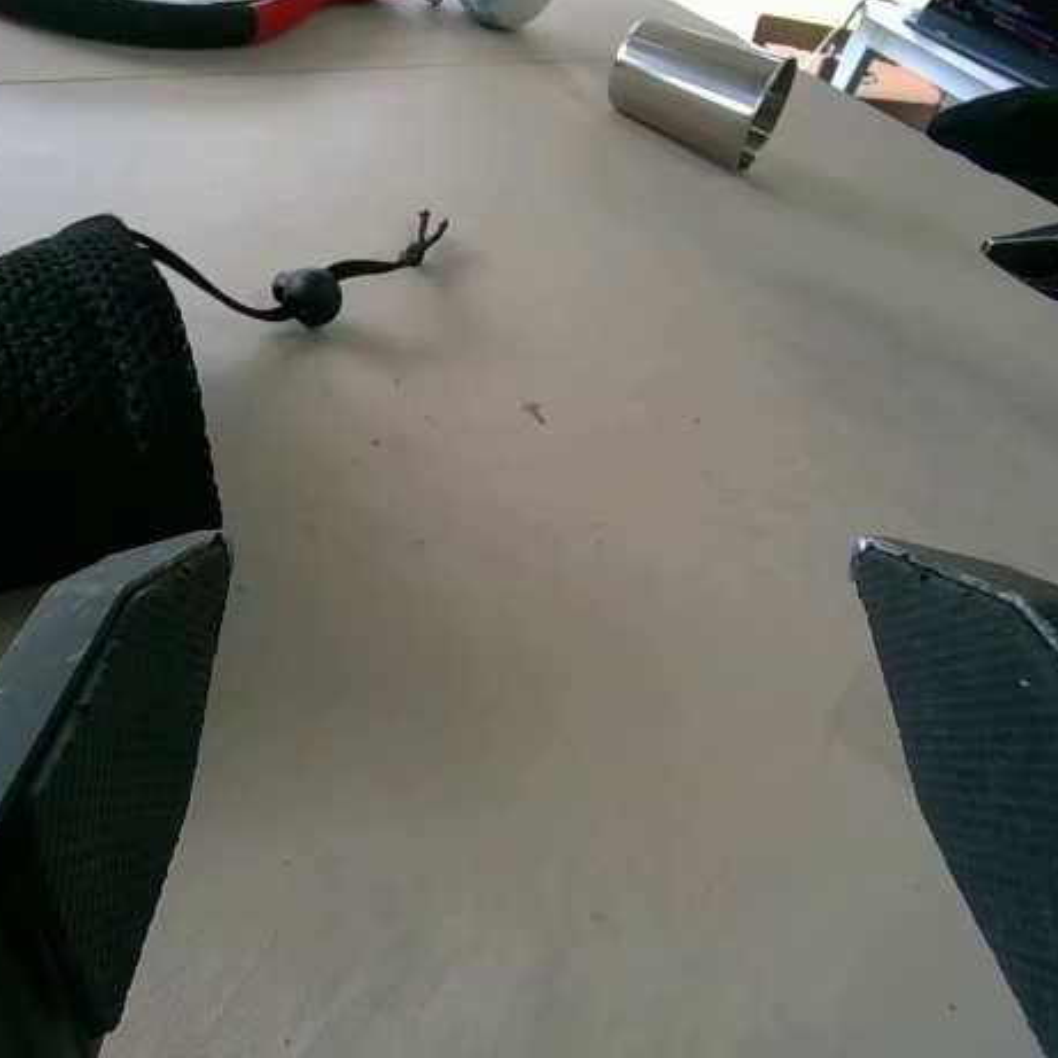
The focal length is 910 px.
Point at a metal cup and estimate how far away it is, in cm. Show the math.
Location: (710, 92)
Endpoints: (615, 60), (776, 121)
Size in the image = √((776 − 615)² + (121 − 60)²) = 172 px
Actual size ≈ 8.4 cm
Distance = focal length × actual size ÷ size in the image = 910 × 8.4 ÷ 172 = 44.4 cm
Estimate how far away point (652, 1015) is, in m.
0.135
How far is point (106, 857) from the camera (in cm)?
6.8
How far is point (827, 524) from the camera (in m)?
0.239
